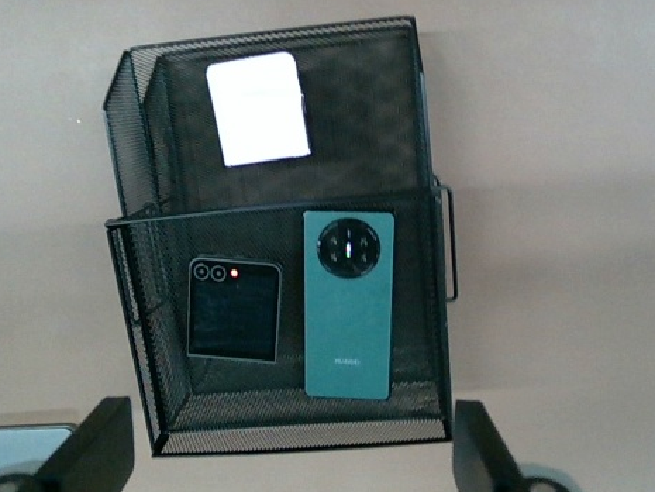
Q1. whether the point at pixel x=304, y=436 is farther from the viewer than the spot at pixel x=175, y=172
Reply YES or NO.
A1. NO

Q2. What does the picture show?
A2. A black mesh basket set on a pale surface holds a green phone, a small dark device with two lenses, and a white rounded-square item, with gripper fingers at the bottom edge.

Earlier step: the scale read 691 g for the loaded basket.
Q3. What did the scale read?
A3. The scale read 691 g.

Q4. What's the z-distance of the spot at pixel x=262, y=322 from the camera? Round it.
A4. Its depth is about 43 cm.

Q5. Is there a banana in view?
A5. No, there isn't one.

Q6. Length of the straight line joining the spot at pixel x=226, y=412 and the point at pixel x=304, y=436? Round it.
A6. roughly 9 cm

